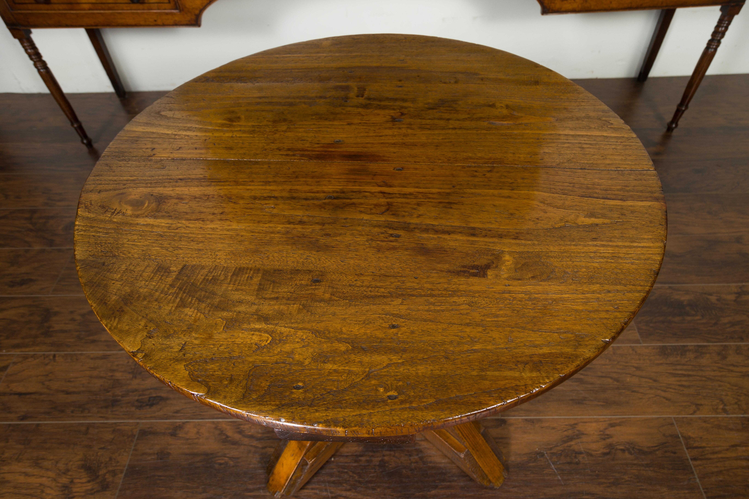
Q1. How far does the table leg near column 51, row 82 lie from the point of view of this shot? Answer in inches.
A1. Approximately 77.0 inches.

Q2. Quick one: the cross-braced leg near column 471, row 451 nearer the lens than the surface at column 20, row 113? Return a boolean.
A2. true

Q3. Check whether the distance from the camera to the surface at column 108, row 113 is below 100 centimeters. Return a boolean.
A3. false

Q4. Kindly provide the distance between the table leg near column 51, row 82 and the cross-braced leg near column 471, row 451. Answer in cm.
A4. The distance is about 170.5 centimeters.

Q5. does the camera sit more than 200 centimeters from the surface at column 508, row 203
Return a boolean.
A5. false

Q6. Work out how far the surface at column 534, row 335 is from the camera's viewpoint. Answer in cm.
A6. Maybe 85.7 centimeters.

